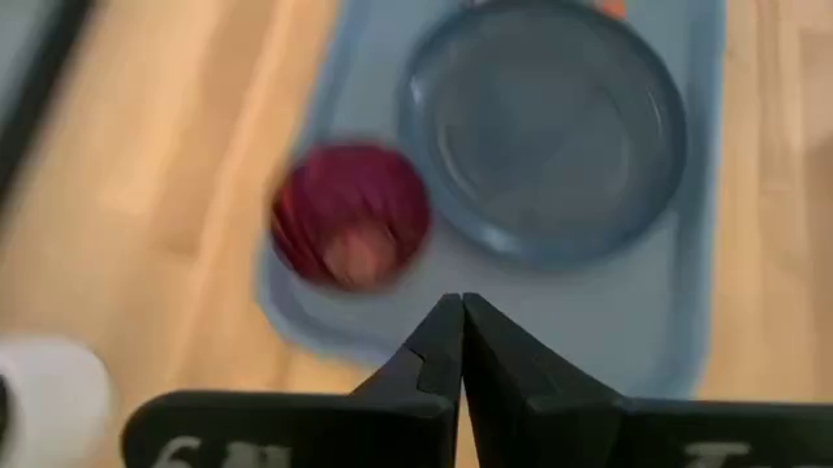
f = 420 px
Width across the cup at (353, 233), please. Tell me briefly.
Just about 88 mm.
